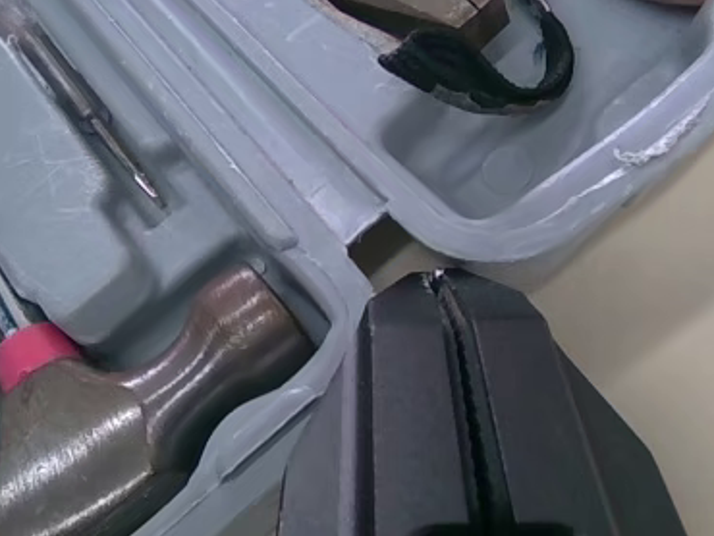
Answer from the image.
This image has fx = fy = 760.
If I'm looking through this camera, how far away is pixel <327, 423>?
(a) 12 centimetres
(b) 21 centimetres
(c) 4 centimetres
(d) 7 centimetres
d

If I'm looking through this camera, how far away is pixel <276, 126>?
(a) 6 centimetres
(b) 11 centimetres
b

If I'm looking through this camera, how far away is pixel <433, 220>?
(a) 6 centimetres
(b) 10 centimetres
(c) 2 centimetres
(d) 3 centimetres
b

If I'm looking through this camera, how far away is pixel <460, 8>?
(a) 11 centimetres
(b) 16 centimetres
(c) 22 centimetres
a

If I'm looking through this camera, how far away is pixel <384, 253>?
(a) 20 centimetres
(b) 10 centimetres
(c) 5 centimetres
b

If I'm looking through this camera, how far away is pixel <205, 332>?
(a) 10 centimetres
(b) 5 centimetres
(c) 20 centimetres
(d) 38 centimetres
a

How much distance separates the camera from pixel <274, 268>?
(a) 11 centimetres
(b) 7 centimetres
a

